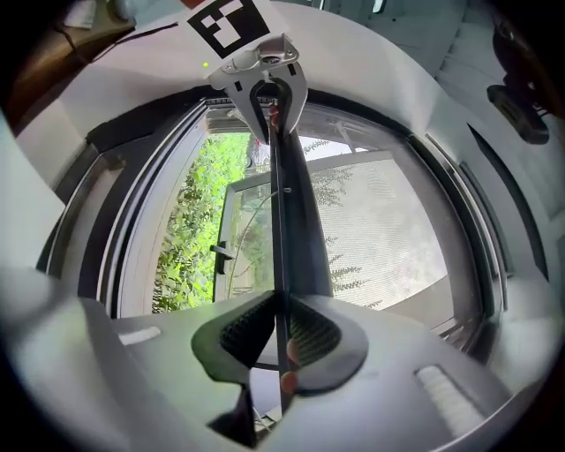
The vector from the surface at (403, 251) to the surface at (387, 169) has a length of 33.9 centimeters.
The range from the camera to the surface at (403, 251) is 32.5 centimeters.
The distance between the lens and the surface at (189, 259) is 46.8 centimeters.
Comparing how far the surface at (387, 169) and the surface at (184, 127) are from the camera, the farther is the surface at (387, 169).
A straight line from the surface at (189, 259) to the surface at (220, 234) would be 17.0 centimeters long.
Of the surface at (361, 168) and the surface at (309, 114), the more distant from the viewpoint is the surface at (361, 168).
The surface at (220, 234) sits 48.4 centimeters from the camera.
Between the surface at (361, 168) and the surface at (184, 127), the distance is 59.9 centimeters.
